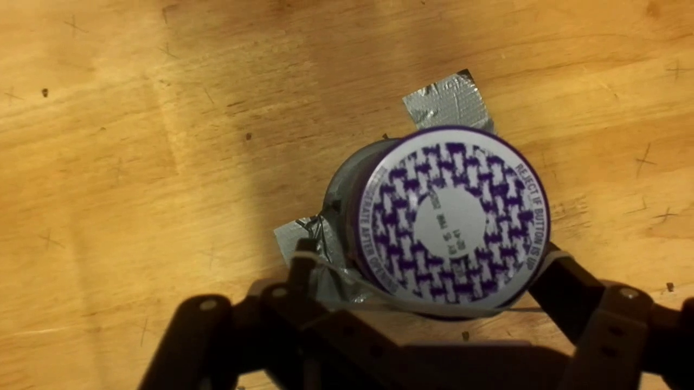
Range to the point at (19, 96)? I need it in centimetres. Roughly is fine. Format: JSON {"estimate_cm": 27}
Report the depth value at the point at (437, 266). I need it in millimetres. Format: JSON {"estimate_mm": 138}
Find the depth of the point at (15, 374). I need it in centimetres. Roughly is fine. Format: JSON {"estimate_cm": 27}
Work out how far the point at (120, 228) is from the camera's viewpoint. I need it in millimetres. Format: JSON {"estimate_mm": 272}
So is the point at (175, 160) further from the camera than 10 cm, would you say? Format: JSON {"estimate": true}
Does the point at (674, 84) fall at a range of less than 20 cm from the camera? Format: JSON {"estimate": false}
